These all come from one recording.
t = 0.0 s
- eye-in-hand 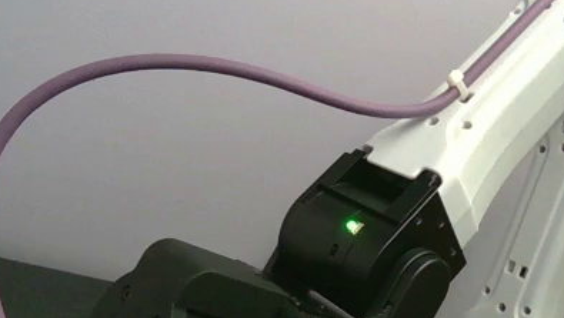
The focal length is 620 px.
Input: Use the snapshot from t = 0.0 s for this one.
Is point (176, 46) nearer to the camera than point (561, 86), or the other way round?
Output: Point (561, 86).
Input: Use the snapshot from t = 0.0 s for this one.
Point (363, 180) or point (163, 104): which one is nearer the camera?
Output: Point (363, 180).
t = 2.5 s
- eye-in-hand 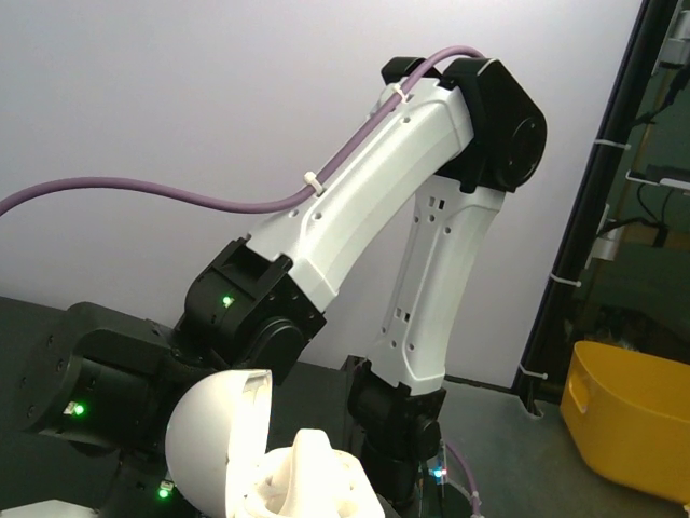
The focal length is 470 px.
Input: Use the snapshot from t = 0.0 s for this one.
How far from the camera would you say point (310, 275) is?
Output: ~0.294 m.
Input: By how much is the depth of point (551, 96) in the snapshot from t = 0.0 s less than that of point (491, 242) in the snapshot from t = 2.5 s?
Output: 0.409 m.
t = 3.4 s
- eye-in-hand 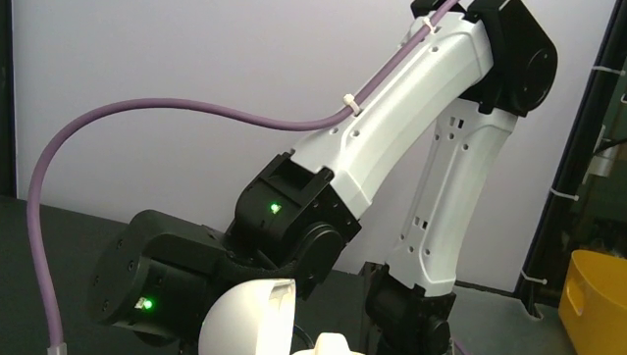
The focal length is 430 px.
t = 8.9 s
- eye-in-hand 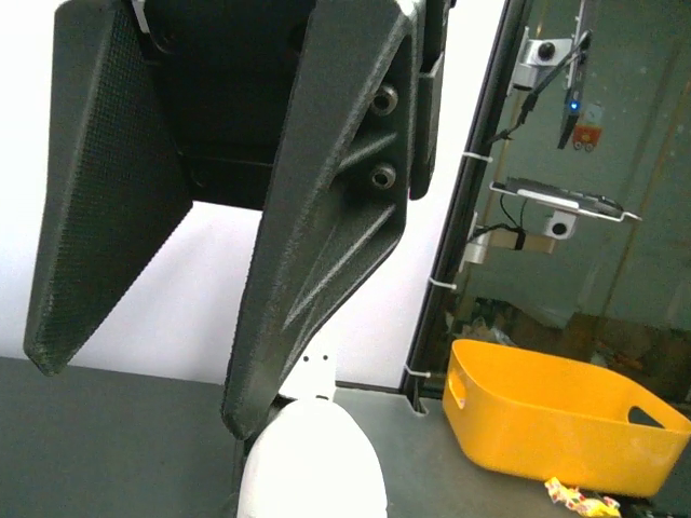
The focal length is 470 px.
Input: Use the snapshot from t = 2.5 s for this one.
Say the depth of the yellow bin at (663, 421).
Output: ~0.562 m.
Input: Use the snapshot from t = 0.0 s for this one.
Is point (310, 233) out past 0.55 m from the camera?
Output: No.
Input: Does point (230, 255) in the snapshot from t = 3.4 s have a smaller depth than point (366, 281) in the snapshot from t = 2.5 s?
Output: Yes.
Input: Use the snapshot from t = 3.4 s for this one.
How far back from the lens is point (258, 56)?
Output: ~0.707 m.
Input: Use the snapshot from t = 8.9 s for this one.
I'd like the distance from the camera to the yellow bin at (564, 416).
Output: ~0.609 m.
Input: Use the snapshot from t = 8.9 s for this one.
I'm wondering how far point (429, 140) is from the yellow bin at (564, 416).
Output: ~0.577 m.
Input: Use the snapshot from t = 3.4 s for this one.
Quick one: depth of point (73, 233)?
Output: ~0.719 m.
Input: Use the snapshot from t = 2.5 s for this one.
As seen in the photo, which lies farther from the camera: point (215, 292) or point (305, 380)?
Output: Point (305, 380).
